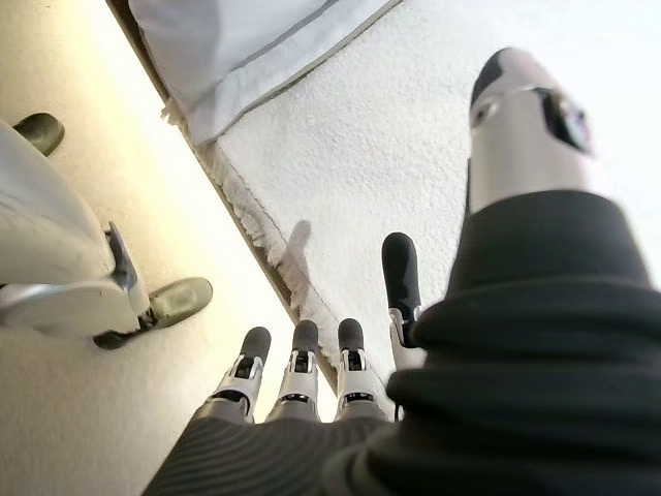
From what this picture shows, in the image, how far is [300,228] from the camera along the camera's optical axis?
401mm

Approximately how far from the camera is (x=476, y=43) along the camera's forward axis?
318 mm

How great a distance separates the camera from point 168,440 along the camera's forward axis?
56.3cm

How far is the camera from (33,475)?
19.74 inches

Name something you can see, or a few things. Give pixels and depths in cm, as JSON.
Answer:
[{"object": "textured white blanket", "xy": [383, 155], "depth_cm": 36.9}]

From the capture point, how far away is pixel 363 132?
1.214ft

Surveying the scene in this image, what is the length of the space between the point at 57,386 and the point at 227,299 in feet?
0.99

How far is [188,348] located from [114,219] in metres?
0.28

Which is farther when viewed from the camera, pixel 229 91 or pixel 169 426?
pixel 169 426

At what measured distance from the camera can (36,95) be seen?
23.93 inches

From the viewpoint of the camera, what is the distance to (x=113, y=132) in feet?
2.08

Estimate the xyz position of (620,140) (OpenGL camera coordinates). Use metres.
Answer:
(0.282, 0.114, -0.320)

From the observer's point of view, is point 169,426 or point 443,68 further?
point 169,426

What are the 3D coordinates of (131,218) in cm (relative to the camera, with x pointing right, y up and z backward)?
(-38.4, 7.1, -61.7)

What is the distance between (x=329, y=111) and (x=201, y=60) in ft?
0.56

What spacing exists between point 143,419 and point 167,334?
143 millimetres

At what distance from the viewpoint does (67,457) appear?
0.52m

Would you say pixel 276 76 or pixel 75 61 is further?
pixel 75 61
